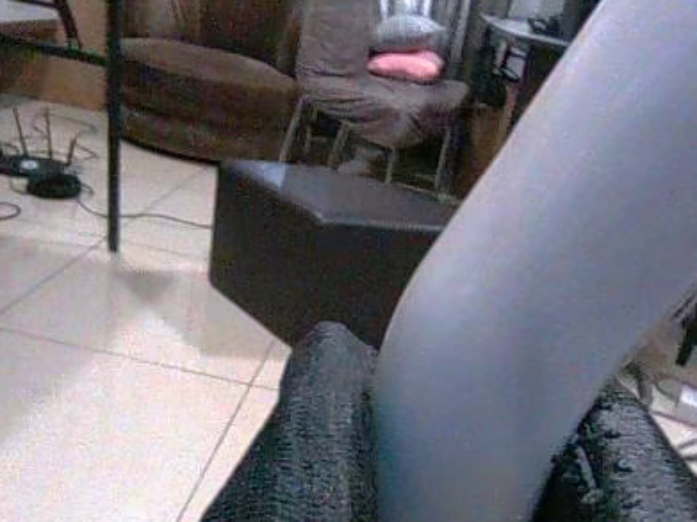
(1) Find the depth of the point at (590,93). (Unit: cm)
Solution: approx. 6.6cm
(2) If I'm looking through this camera, how far away is the point at (589,264)? (Unit: cm)
Solution: approx. 6.5cm
(3) How far is the point at (466,289) from me, looking through this camera? (Unit: cm)
Solution: approx. 7.0cm
(4) From where this photo was taken, how far away is the point at (432,497)? (Unit: cm)
Solution: approx. 7.0cm
